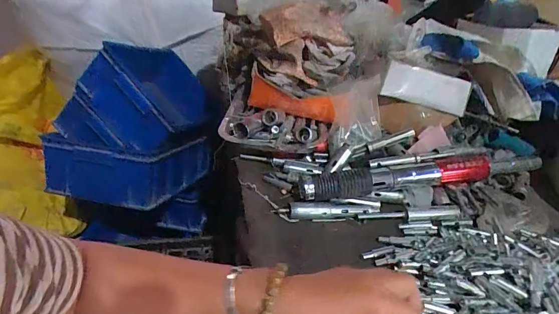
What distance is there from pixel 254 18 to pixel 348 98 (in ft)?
0.735

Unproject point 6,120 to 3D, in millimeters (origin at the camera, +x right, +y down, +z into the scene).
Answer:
(-942, -127, 1274)

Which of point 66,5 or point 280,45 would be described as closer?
point 280,45

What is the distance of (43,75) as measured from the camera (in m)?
1.261

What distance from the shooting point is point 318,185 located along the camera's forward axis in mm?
532

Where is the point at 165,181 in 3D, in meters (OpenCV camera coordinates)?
(-0.298, 0.065, 0.965)

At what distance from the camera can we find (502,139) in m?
0.656

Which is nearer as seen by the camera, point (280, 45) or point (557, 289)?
point (557, 289)

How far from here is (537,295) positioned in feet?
1.304

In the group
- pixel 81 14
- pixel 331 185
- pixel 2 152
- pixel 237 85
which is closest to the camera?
pixel 331 185

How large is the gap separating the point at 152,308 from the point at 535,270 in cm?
41.5

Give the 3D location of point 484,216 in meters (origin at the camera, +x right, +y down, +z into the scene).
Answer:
(0.313, 0.090, 0.563)

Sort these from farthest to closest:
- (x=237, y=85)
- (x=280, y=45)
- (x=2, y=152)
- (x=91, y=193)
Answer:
(x=2, y=152), (x=91, y=193), (x=237, y=85), (x=280, y=45)

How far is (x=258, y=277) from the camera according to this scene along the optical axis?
1.117ft

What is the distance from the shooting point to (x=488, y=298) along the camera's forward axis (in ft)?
1.346

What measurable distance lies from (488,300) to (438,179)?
205 millimetres

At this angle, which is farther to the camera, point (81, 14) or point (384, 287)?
point (81, 14)

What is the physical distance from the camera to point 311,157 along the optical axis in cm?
63.4

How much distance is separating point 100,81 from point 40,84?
1.803ft

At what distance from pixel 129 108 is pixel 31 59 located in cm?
69.4

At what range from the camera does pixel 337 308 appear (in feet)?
1.077

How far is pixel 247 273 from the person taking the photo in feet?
1.141

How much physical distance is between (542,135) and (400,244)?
0.422 metres
